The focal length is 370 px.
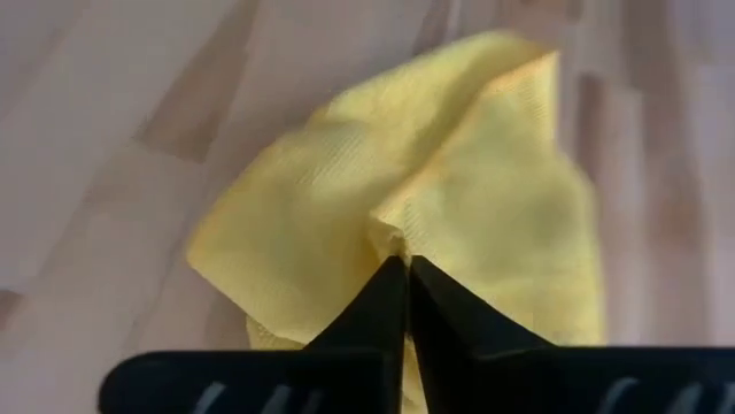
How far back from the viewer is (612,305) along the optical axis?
0.584 feet

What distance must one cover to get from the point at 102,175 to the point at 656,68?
31.1 cm

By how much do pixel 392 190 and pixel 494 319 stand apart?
93 mm

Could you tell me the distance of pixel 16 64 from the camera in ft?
0.509

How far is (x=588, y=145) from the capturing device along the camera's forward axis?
205 mm

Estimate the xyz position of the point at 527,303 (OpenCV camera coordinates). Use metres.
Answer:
(0.067, 0.040, 0.159)

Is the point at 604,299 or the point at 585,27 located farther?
the point at 585,27

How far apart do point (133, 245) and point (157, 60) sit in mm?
86

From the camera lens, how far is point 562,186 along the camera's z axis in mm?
173

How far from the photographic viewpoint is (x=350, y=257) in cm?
14.5

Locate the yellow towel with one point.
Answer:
(394, 239)

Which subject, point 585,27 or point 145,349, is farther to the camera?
point 585,27

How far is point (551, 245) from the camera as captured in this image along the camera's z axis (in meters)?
0.165

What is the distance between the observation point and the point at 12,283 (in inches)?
5.17

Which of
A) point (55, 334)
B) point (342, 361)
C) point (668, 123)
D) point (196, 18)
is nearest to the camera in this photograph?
point (342, 361)

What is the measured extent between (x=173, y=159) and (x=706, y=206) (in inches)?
10.98

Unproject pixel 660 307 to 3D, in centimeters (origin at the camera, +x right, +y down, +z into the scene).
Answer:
(14.4, 4.9, 18.3)

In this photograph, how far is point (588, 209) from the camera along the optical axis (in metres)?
0.179
